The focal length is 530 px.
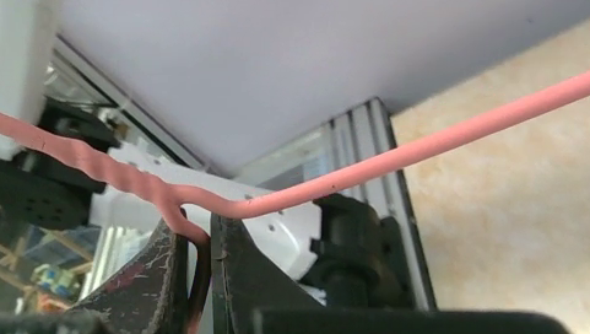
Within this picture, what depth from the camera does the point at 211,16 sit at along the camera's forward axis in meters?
0.671

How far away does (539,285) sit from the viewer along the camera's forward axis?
508mm

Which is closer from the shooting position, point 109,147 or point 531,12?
point 109,147

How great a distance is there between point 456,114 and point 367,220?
0.248 meters

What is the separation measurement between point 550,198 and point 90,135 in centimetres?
43.5

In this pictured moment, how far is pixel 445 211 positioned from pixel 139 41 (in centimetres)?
43.8

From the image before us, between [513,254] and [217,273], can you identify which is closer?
[217,273]

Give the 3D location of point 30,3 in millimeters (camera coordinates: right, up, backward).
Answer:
(-152, 94, -283)

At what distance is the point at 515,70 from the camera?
2.179 ft

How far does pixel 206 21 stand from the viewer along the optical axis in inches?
26.54

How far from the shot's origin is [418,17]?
691mm

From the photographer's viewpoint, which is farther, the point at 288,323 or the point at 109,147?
the point at 109,147

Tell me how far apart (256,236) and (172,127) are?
39.5 cm

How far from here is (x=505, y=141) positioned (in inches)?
24.18

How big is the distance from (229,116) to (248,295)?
2.366ft

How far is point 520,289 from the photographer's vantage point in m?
0.515

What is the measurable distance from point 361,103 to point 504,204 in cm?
27.8

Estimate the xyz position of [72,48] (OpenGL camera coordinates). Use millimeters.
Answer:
(-303, 161, -684)

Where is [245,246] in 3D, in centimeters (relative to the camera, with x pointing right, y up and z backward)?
(-1.0, -1.6, -10.9)

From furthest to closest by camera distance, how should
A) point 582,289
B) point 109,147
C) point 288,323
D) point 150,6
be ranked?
point 150,6 > point 582,289 > point 109,147 > point 288,323

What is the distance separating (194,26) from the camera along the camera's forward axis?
679mm

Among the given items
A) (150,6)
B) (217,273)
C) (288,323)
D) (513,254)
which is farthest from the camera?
(150,6)

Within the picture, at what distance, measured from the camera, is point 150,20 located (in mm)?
667
